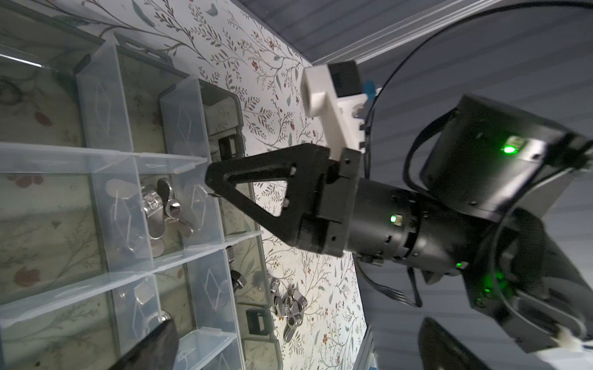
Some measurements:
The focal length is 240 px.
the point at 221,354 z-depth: 0.217 m
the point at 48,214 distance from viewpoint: 0.161 m
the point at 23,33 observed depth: 0.146 m
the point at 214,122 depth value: 0.288 m
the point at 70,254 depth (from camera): 0.166 m
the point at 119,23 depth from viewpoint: 0.227 m
